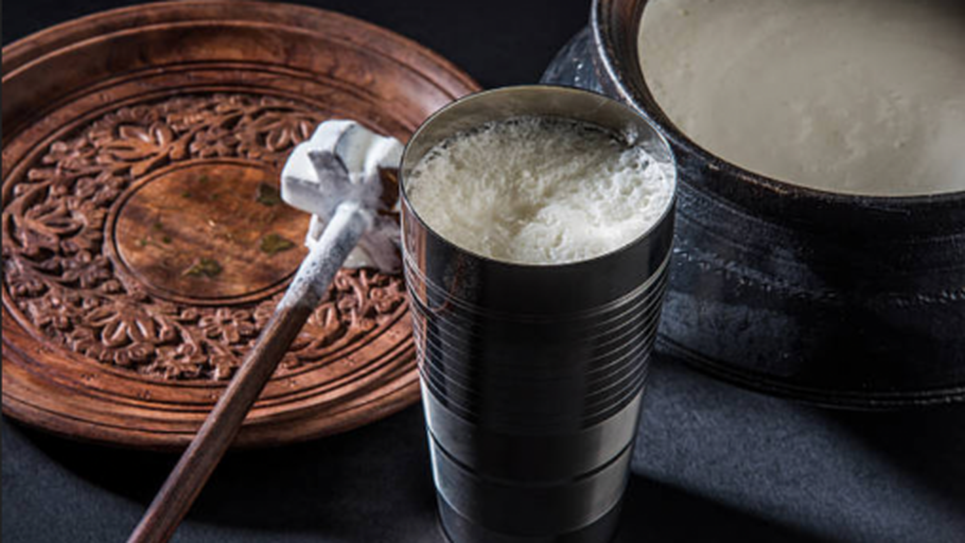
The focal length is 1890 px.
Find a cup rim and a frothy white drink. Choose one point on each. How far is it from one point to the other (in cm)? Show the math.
Cup rim: pixel (543, 89), depth ≈ 60.5 cm
Frothy white drink: pixel (540, 192), depth ≈ 59.5 cm
Offset in the image plane ≈ 3.3 cm
Depth offset = 60.5 - 59.5 = 1.0 cm
Straight-line distance = √(offset in the image plane² + depth offset²) = √(3.3² + 1.0²) = 3.4 cm
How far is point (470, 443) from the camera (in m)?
0.63
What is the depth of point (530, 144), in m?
0.61
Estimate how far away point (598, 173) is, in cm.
60.0
